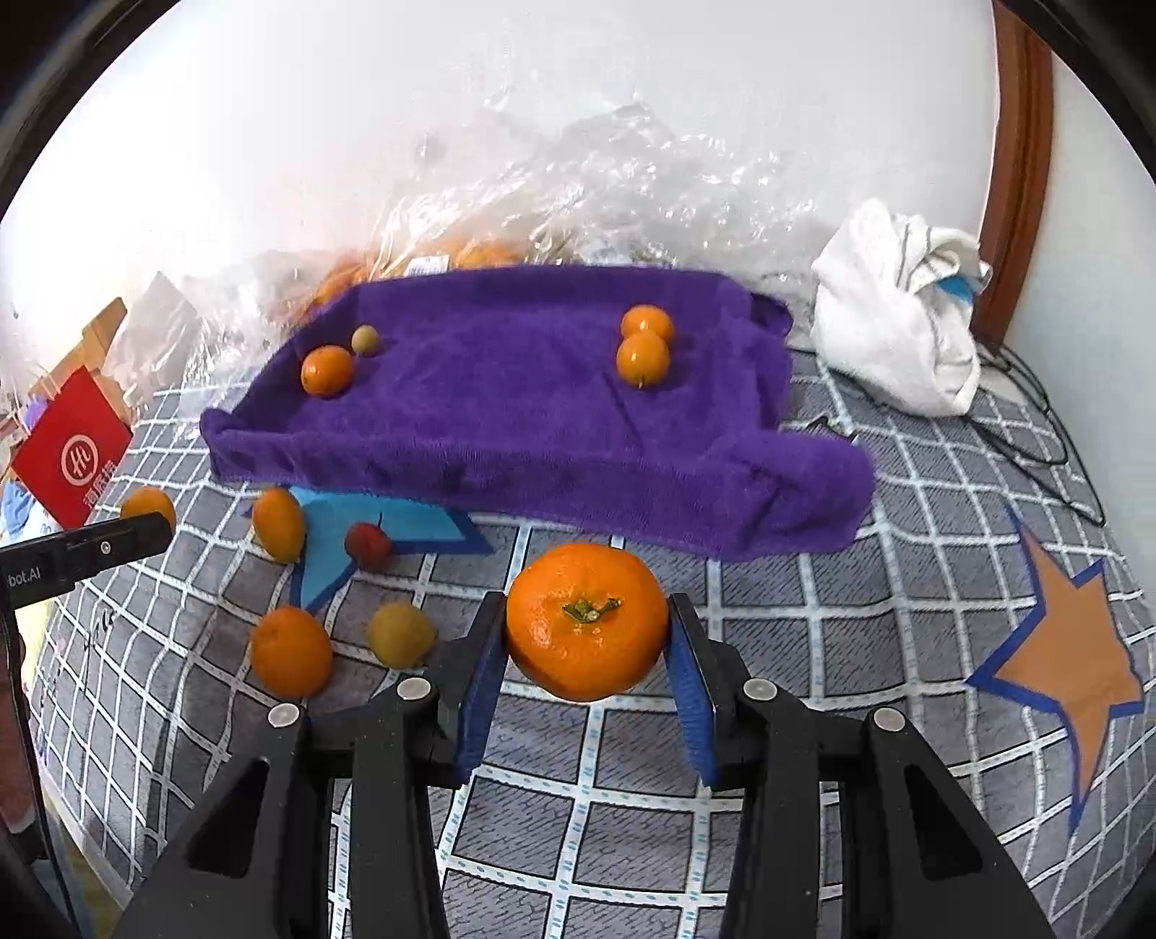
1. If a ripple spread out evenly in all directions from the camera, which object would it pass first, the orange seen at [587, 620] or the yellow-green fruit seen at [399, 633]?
The orange.
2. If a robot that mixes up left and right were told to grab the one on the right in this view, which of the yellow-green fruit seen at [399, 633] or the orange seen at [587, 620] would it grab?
The yellow-green fruit.
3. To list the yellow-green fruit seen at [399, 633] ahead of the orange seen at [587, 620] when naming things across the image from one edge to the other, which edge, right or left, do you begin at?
Left.
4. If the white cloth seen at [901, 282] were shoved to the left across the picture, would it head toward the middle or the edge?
The middle.
